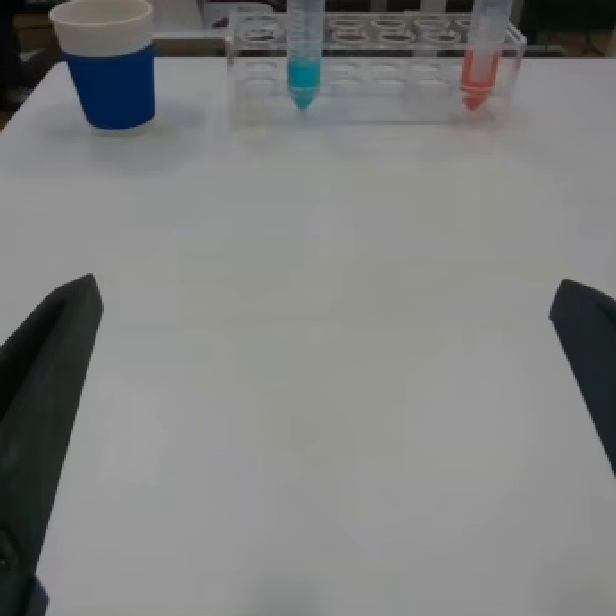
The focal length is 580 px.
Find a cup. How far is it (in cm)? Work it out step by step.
Pixel: (102, 27)
Edge pixels: (67, 66), (151, 64)
Apparent span = √((151 - 67)² + (66 - 64)²) = 84 px
True span ≈ 6.4 cm
Distance from the camera = focal length × true span / apparent span = 580 × 6.4 / 84 = 44.2 cm
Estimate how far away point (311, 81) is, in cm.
47.7
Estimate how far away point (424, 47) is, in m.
0.503
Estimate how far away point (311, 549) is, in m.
0.230
